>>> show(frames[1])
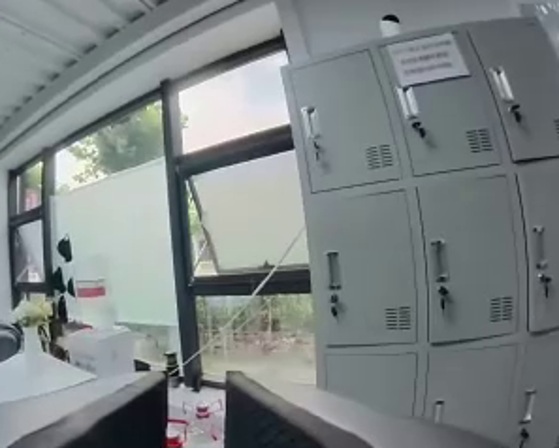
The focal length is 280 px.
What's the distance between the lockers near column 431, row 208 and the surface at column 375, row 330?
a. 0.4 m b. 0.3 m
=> a. 0.4 m
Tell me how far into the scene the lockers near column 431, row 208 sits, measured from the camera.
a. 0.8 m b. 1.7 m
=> a. 0.8 m
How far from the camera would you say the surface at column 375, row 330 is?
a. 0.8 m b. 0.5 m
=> a. 0.8 m
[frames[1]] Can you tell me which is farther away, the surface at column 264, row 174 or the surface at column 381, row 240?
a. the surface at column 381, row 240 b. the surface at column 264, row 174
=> b. the surface at column 264, row 174
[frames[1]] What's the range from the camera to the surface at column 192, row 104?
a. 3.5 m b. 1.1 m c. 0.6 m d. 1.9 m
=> d. 1.9 m
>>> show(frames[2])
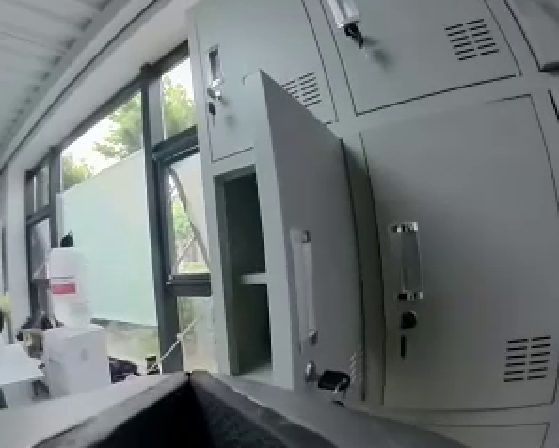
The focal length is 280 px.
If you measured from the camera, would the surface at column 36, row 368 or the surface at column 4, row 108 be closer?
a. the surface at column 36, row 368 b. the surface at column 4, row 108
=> a. the surface at column 36, row 368
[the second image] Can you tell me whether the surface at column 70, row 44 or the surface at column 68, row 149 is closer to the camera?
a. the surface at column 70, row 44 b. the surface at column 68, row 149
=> a. the surface at column 70, row 44
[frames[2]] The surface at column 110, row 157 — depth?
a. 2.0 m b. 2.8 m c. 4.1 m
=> a. 2.0 m
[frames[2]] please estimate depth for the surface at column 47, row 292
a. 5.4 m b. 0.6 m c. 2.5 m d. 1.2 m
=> c. 2.5 m
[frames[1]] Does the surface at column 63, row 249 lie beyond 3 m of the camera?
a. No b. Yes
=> a. No
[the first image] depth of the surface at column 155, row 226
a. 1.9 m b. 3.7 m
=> a. 1.9 m
